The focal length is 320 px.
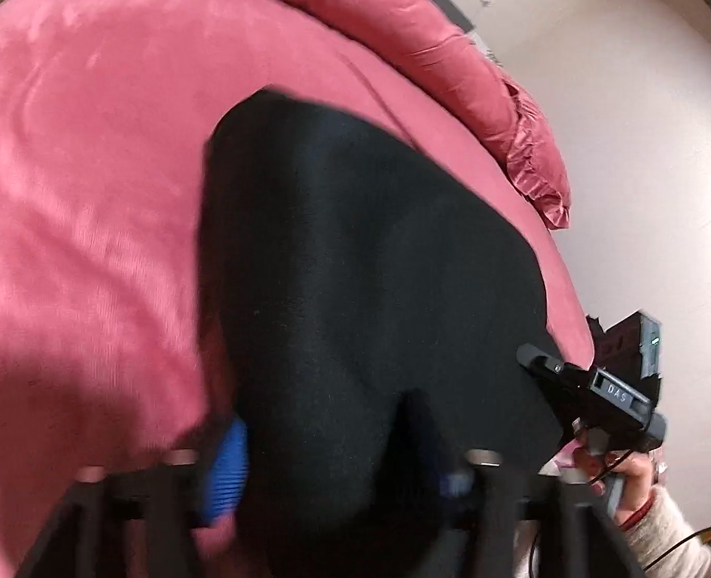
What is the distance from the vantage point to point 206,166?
0.500ft

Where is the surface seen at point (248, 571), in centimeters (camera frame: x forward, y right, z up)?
(8.0, -3.8, -10.5)

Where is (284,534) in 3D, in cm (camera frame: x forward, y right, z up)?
(7.9, -2.1, -7.9)

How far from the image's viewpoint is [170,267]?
0.128m

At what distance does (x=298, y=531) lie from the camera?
7.9 centimetres

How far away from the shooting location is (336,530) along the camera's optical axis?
0.263 ft

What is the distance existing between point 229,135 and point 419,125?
40.1 centimetres

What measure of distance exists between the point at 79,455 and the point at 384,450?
11.1 centimetres

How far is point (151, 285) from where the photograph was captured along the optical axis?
11.9 cm

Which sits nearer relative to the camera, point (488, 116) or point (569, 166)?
point (488, 116)

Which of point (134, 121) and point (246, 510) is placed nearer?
point (246, 510)

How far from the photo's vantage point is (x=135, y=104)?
13.6 cm

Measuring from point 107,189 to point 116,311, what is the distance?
6.2cm

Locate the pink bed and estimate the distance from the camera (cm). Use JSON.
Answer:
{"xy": [67, 195], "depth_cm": 9.8}

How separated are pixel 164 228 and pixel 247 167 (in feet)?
0.163

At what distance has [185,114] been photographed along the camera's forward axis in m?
0.160

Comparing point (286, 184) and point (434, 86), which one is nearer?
point (286, 184)

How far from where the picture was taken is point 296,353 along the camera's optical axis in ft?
0.317
